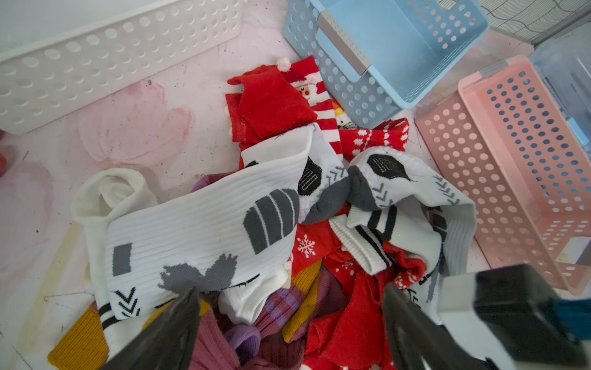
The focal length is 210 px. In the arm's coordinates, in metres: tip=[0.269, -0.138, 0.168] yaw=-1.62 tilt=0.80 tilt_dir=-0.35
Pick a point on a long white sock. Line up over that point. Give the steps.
Long white sock: pixel (214, 238)
Going straight down, the gripper lands at: (262, 275)
Gap right in the image ≈ -0.040 m
Gap up in the image ≈ 0.028 m
Image right, in the arm's axes = (cos(yaw), sin(yaw)) = (cos(-1.62), sin(-1.62)) = (-0.049, -0.999)
Image up, in the arm's axes = (-sin(yaw), cos(yaw)) = (0.999, -0.049)
Move = gap right × image right + gap up × image up = -0.040 × (-0.049, -0.999) + 0.028 × (0.999, -0.049) = (0.030, 0.039) m
Goal = tip + move = (0.269, -0.138) + (0.030, 0.039) = (0.299, -0.099) m
Distance to move = √(0.030² + 0.039²) = 0.049 m
Already lined up (within 0.02 m)? 0.049 ≥ 0.02, so no
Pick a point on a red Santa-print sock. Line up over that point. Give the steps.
Red Santa-print sock: pixel (360, 139)
Going straight down, the gripper lands at: (262, 275)
Gap right in the image ≈ 0.139 m
Gap up in the image ≈ 0.155 m
Image right, in the arm's axes = (cos(yaw), sin(yaw)) = (cos(-1.62), sin(-1.62)) = (-0.049, -0.999)
Image up, in the arm's axes = (-sin(yaw), cos(yaw)) = (0.999, -0.049)
Move = gap right × image right + gap up × image up = 0.139 × (-0.049, -0.999) + 0.155 × (0.999, -0.049) = (0.148, -0.146) m
Goal = tip + move = (0.269, -0.138) + (0.148, -0.146) = (0.417, -0.284) m
Distance to move = √(0.148² + (-0.146)²) = 0.208 m
Already lined up (within 0.02 m)? 0.208 ≥ 0.02, so no
